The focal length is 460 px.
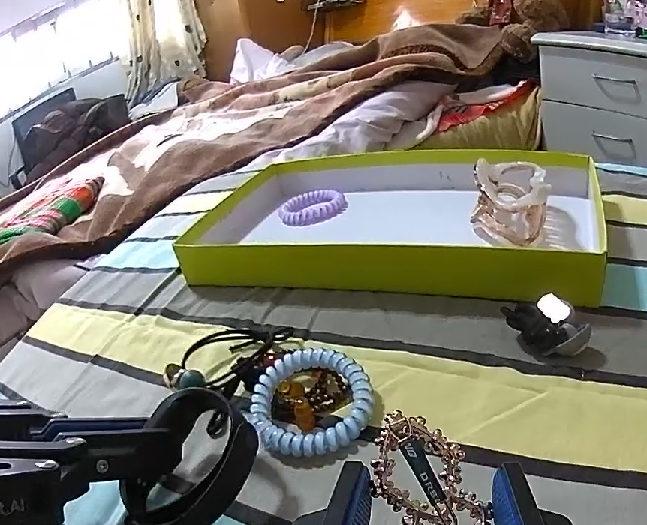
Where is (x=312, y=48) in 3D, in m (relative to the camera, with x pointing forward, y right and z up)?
(2.225, -0.107, 1.114)

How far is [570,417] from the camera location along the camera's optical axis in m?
0.155

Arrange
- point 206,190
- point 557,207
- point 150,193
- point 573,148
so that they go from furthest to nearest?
point 573,148 → point 150,193 → point 206,190 → point 557,207

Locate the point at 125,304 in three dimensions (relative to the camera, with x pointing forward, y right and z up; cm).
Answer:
(34.2, -15.8, -2.6)

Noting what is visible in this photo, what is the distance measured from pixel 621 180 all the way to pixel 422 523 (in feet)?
1.116

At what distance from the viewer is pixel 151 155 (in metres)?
1.075

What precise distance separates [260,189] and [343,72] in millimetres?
923

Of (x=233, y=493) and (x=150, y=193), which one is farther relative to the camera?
(x=150, y=193)

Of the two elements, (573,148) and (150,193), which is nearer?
(150,193)

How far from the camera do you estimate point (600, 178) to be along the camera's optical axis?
0.335 m

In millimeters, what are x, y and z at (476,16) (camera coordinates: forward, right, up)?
(1158, 385, 739)

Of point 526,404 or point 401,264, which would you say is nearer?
point 526,404

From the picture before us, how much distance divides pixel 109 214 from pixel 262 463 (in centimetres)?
71.8

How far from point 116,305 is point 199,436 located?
187 millimetres

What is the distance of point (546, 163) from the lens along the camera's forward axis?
317mm

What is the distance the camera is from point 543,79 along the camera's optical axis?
3.080 ft

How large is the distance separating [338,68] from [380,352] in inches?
53.61

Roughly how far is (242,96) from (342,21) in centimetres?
88.2

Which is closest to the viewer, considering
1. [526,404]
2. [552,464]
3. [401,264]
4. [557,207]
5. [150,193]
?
[552,464]

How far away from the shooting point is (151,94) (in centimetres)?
250.2

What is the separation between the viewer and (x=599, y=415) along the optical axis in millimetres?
152

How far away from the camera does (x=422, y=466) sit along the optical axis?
0.109 m

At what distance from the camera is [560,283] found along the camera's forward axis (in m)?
0.208
